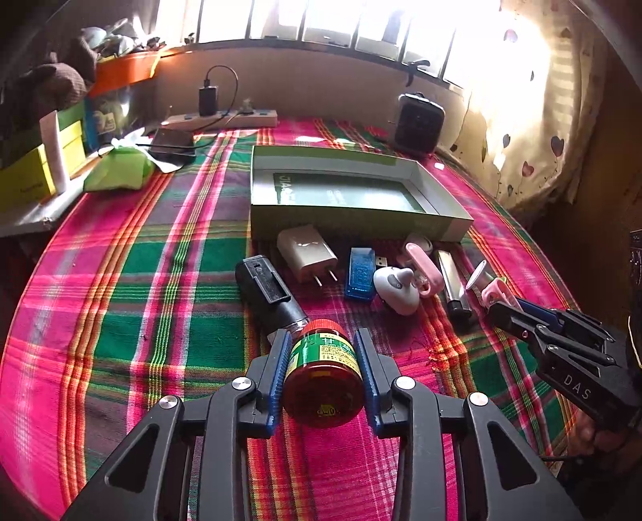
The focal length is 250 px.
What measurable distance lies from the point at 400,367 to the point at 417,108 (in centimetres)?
49.0

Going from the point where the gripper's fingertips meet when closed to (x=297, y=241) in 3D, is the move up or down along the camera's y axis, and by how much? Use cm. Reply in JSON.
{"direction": "up", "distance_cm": 5.8}

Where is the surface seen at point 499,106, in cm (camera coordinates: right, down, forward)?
(52.5, -48.6, 45.2)

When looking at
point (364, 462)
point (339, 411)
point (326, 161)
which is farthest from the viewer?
point (326, 161)

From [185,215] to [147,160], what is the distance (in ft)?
0.353

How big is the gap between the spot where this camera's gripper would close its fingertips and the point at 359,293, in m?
0.054

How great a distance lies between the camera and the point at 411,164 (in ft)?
1.085

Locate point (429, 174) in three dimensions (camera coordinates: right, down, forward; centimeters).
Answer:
(15.4, -13.8, 30.6)

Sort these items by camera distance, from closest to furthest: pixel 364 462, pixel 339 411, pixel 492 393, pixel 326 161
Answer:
pixel 339 411, pixel 364 462, pixel 492 393, pixel 326 161

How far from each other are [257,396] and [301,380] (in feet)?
0.057

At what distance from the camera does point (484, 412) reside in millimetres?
55

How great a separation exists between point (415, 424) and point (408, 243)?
18.3 cm

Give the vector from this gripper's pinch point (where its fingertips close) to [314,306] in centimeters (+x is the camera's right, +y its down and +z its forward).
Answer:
(-0.4, -1.1, 4.1)

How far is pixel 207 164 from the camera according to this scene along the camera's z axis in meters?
0.293

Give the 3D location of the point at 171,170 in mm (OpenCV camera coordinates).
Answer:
(-186, -129, 251)

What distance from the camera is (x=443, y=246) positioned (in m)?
0.251

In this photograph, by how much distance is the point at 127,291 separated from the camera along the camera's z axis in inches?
5.86

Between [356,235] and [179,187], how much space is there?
0.213 metres

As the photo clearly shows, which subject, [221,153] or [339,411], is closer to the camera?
[339,411]

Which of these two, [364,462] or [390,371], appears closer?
[390,371]

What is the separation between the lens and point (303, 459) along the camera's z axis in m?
0.103

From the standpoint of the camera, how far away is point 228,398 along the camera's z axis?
0.068 m

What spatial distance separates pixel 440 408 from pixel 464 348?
12.3 cm

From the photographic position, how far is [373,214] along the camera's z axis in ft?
0.680

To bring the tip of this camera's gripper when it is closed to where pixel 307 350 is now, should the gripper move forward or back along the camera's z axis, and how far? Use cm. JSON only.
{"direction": "back", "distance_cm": 3.7}

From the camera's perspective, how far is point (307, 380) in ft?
0.271

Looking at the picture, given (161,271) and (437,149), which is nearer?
(161,271)
